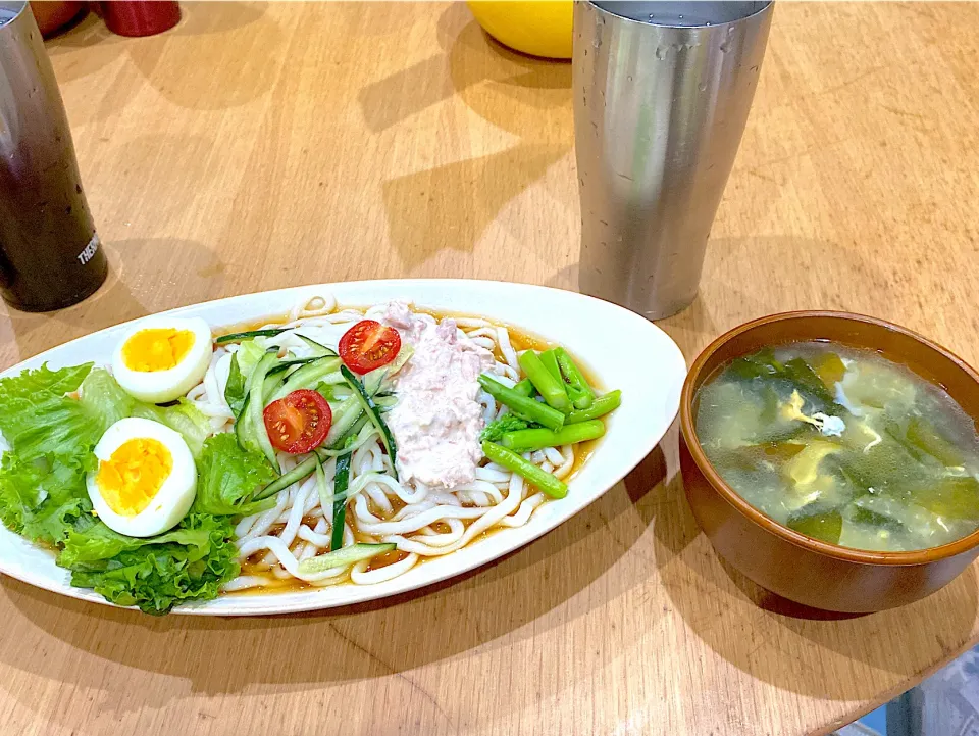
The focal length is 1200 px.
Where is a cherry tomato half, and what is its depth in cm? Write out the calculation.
Position in the image: (298, 422)
Opposite edges: (268, 437), (328, 405)
Span in the image = sqrt((328 - 268)**2 + (437 - 405)**2) = 68 px
True span ~ 3.1 cm
Distance = focal length * true span / span in the image = 1200 * 3.1 / 68 = 54.7 cm
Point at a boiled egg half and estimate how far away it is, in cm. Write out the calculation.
Position in the image: (142, 478)
Opposite edges: (141, 536), (143, 420)
Span in the image = sqrt((143 - 141)**2 + (536 - 420)**2) = 116 px
True span ~ 5.1 cm
Distance = focal length * true span / span in the image = 1200 * 5.1 / 116 = 52.8 cm
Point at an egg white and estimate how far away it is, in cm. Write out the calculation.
Position in the image: (168, 490)
Opposite edges: (141, 419), (153, 535)
Span in the image = sqrt((153 - 141)**2 + (535 - 419)**2) = 117 px
True span ~ 5.1 cm
Distance = focal length * true span / span in the image = 1200 * 5.1 / 117 = 52.3 cm
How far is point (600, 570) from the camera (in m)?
0.543
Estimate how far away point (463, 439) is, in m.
0.559
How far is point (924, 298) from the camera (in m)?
0.660
